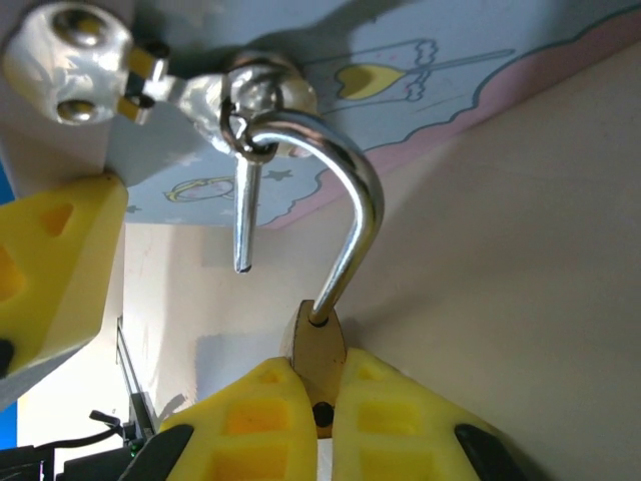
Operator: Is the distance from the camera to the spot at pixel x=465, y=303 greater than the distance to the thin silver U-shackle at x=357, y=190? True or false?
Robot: True.
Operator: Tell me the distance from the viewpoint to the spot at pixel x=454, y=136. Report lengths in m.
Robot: Roughly 0.078 m.
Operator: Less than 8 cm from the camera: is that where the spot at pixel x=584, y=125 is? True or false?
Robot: True.
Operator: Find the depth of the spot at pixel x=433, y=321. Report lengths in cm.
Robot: The camera is 8.2 cm from the spot at pixel x=433, y=321.
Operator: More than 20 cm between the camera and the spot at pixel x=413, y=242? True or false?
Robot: False.
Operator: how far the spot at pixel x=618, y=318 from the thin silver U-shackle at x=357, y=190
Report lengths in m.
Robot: I'd say 0.041 m.
